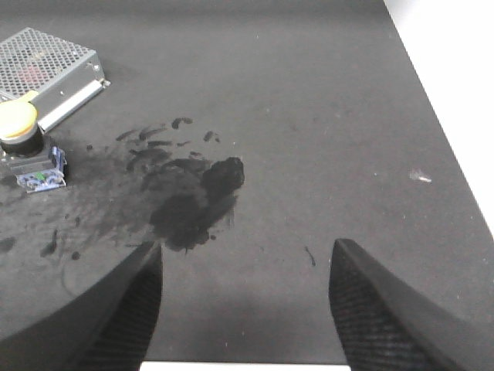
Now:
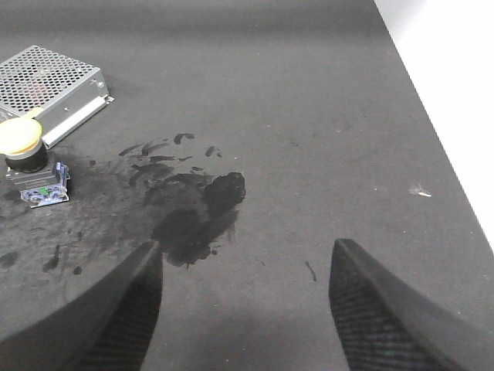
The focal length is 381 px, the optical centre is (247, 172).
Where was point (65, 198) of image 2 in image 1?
[62, 183]
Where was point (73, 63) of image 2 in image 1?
[68, 46]
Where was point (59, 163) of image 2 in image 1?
[55, 148]
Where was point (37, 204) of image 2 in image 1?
[34, 189]
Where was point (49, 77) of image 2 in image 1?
[44, 60]
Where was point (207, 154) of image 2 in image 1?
[205, 139]
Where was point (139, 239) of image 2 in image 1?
[137, 224]
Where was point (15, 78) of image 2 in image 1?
[9, 61]
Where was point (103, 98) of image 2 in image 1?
[100, 82]
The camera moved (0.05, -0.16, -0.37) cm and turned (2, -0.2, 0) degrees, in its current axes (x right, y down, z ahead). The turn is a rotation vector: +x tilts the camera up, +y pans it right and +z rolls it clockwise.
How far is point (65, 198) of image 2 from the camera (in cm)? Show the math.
In image 1: (62, 183)
Lens distortion: small
With the camera's turn undone = (62, 183) rotated by (-2, 0.2, 0) degrees = (63, 196)
Shift in x = 63 - 65 = -2 px, too small to triangulate
Depth ≈ 34.8 cm
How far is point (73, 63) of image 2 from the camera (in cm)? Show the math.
In image 1: (68, 46)
Lens distortion: small
With the camera's turn undone = (68, 46) rotated by (-2, 0.2, 0) degrees = (72, 61)
Shift in y = 61 - 63 = -2 px, too small to triangulate
Depth ≈ 43.0 cm
